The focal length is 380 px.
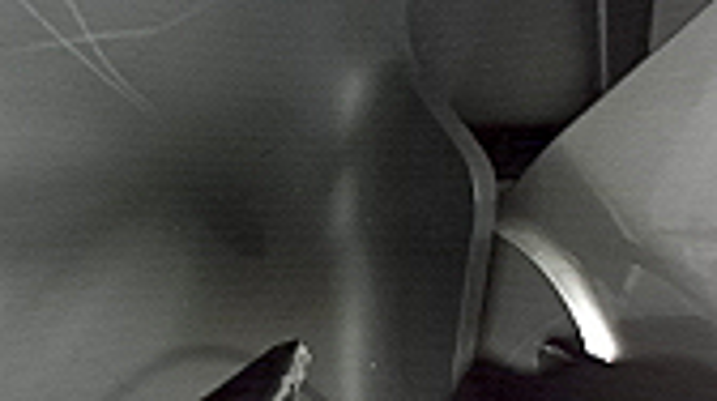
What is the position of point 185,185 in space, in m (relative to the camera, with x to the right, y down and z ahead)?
(-0.056, -0.009, 0.127)

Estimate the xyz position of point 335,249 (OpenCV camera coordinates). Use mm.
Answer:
(-7, 16, 155)

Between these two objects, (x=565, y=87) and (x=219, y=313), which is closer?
(x=219, y=313)

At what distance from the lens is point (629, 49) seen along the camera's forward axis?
253 millimetres

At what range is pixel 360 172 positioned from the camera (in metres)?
0.150

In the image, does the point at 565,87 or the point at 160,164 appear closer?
the point at 160,164

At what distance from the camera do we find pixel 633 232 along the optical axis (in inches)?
4.36

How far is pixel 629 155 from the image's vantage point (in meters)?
0.110

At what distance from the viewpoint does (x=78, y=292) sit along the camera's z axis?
0.387ft

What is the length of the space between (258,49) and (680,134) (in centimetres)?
12.8

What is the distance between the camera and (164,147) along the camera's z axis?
12.3 centimetres

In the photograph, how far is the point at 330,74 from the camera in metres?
0.143

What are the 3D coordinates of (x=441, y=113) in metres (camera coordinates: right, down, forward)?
(0.032, -0.036, 0.140)

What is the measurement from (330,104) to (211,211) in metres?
0.059

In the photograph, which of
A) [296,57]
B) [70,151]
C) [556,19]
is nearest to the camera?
[70,151]

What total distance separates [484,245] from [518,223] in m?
0.017

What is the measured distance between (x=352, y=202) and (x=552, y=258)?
7.4 centimetres

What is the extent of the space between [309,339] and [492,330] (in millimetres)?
74

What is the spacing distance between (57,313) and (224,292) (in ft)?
0.162

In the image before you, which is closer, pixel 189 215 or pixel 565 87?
pixel 189 215

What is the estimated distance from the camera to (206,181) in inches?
5.13

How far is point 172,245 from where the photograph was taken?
5.07 inches

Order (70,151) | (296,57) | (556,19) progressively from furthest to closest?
(556,19)
(296,57)
(70,151)
